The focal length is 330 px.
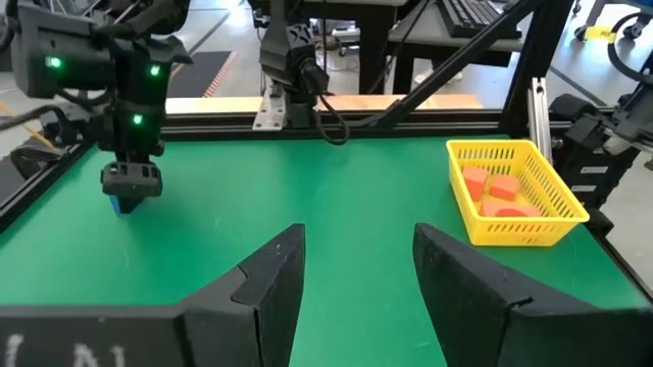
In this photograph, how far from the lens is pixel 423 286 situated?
0.097 m

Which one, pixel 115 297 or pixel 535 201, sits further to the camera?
pixel 535 201

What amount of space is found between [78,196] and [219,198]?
20.1 cm

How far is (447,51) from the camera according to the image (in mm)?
815

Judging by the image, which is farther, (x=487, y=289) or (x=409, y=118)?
(x=409, y=118)

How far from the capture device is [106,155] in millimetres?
533

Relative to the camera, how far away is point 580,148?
568 mm

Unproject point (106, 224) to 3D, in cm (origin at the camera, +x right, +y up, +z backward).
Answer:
(-28.1, -4.8, -41.3)

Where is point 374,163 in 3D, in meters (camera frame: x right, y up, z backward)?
(0.070, 0.035, -0.504)

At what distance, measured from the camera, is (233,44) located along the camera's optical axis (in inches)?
139.52

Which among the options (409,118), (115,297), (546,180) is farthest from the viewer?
(409,118)

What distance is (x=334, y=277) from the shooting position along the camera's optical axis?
0.347 meters

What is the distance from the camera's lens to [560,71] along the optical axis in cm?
301.8

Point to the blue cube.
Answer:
(117, 204)

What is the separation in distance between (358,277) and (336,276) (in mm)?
24

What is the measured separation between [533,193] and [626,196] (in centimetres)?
170.1

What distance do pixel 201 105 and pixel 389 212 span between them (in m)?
0.454

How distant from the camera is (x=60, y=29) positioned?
0.281 meters
